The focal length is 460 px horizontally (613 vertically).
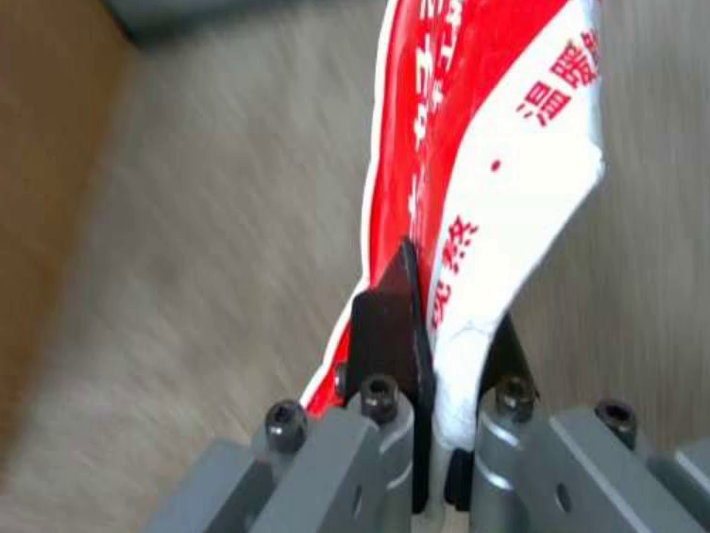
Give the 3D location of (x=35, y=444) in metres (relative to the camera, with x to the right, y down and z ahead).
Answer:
(-0.214, 0.090, 0.318)

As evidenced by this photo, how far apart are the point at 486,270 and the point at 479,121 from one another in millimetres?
26

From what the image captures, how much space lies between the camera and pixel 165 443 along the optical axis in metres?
0.30

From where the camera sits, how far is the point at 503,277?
0.10 m

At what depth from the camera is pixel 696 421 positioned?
0.20m

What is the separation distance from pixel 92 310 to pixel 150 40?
198mm

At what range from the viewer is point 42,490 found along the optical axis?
0.31 m

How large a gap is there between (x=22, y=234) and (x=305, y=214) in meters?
0.19

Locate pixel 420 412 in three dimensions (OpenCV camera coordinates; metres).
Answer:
(0.015, 0.025, 0.102)

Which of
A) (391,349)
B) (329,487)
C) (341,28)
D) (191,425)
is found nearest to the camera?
(329,487)

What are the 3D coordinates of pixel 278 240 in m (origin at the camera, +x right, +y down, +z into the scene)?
(-0.055, -0.014, 0.341)

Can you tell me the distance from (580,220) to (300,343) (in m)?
0.18

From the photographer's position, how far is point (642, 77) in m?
0.29

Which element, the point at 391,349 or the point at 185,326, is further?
the point at 185,326

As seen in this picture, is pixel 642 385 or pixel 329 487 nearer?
pixel 329 487

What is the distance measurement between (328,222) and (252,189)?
0.256ft

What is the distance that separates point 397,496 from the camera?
0.09m

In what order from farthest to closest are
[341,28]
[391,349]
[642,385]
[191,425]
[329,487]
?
[341,28]
[191,425]
[642,385]
[391,349]
[329,487]

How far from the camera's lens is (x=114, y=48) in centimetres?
41.4

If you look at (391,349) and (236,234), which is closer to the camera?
(391,349)

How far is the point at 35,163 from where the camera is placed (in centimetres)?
33.7

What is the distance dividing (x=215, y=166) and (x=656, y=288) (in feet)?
1.09

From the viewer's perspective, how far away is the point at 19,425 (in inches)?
12.22
